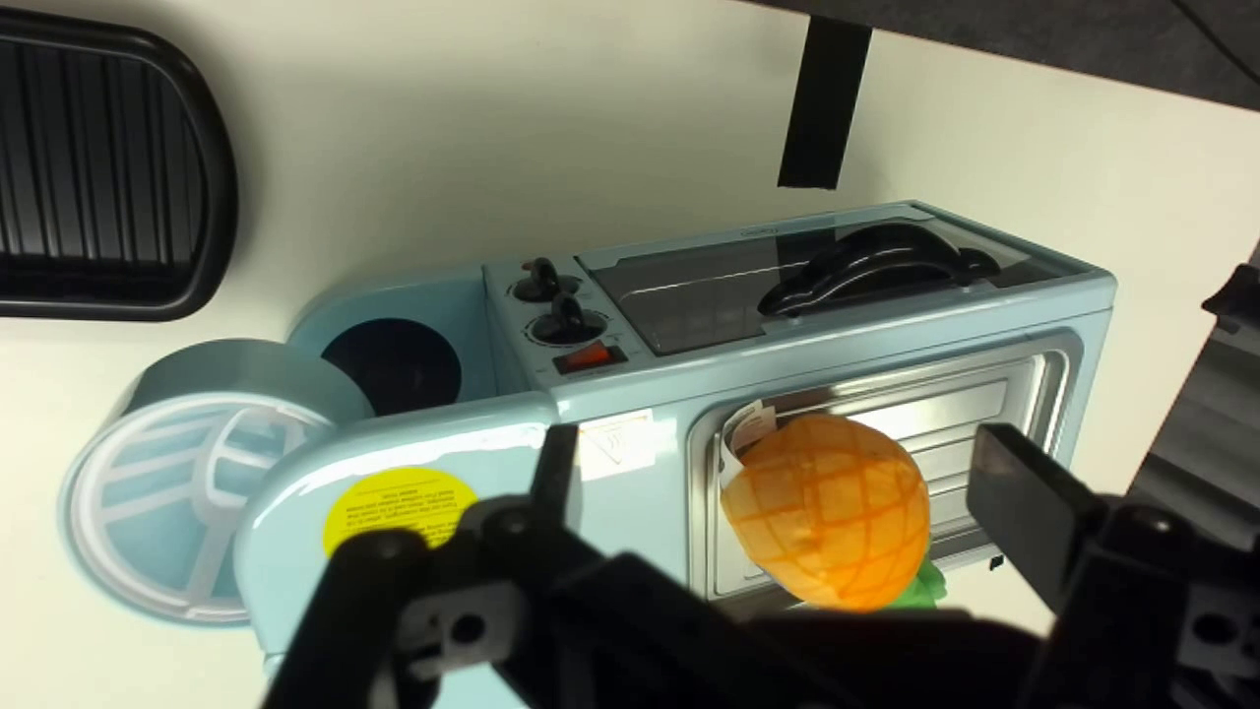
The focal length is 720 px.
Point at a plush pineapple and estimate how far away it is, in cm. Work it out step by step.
Pixel: (828, 513)
Endpoints: (719, 495), (930, 524)
Apparent size = √((930 - 719)² + (524 - 495)²) = 213 px
True size ≈ 9.4 cm
Distance from the camera = focal length × true size / apparent size = 720 × 9.4 / 213 = 31.8 cm
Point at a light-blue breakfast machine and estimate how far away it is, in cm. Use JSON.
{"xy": [620, 395], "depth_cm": 31.1}
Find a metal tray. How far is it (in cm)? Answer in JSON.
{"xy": [1058, 364], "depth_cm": 37.8}
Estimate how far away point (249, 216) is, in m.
0.431
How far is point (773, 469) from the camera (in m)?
0.317
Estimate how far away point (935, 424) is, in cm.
37.6
